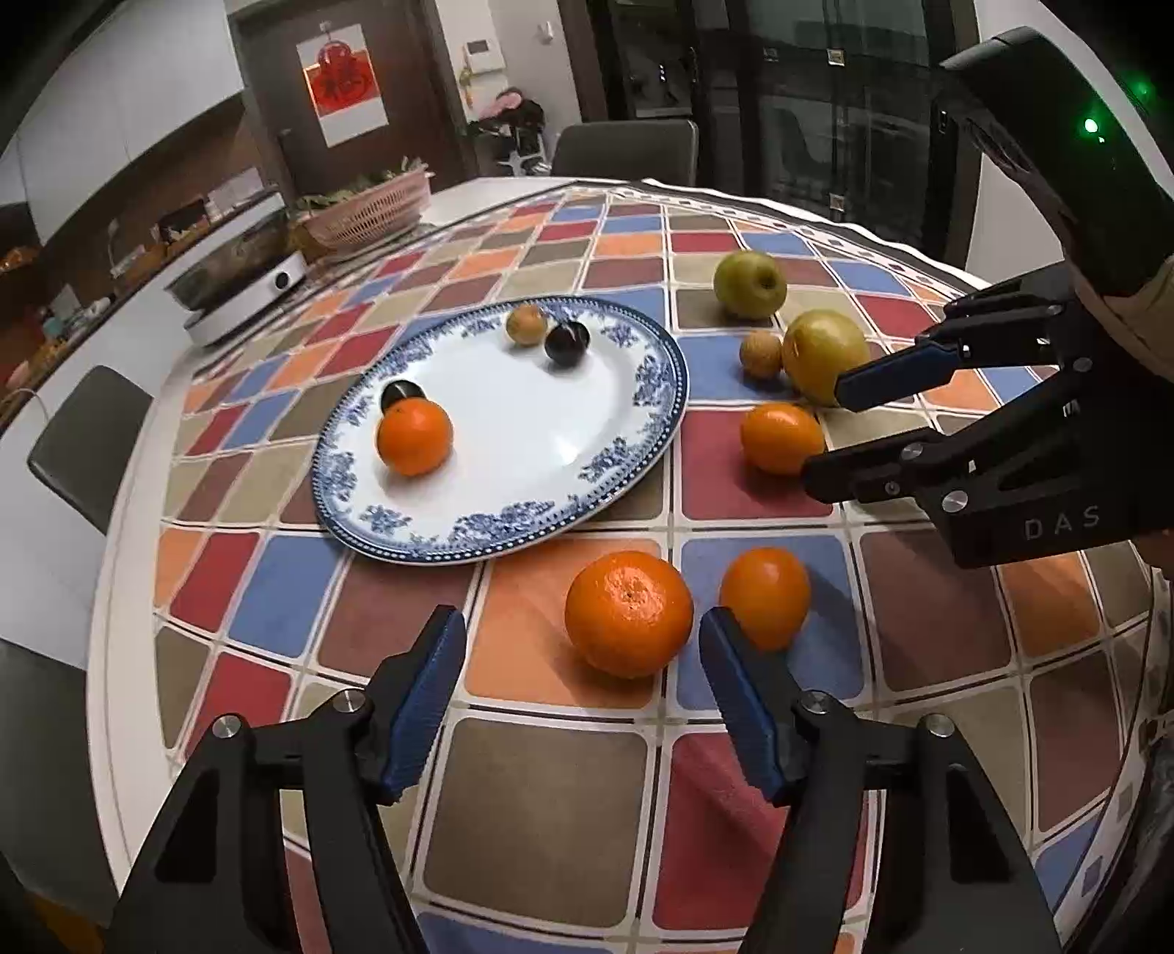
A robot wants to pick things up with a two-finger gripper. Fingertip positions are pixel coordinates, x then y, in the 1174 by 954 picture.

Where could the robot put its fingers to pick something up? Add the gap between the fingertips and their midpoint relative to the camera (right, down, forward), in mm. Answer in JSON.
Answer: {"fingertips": [[542, 641], [721, 611]], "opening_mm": 62, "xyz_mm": [17, 44, 148]}

